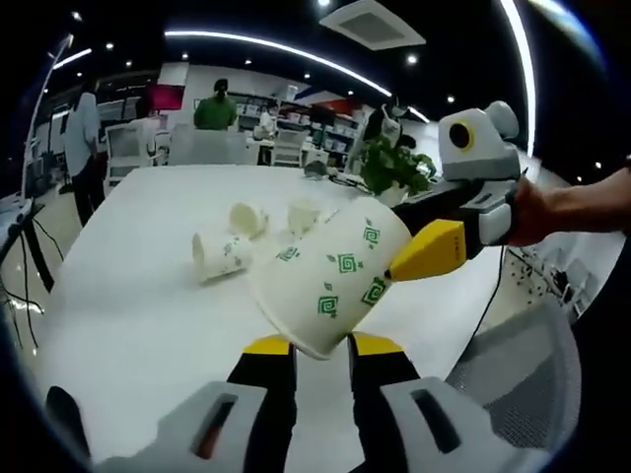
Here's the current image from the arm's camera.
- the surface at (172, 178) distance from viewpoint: 65.7 centimeters.
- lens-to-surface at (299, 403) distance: 16.3 centimeters.
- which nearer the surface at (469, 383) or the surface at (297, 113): The surface at (469, 383).
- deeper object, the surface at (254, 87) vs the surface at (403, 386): The surface at (254, 87).
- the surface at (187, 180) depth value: 66.4 centimeters.
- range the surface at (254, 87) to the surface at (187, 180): 473.9 centimeters.
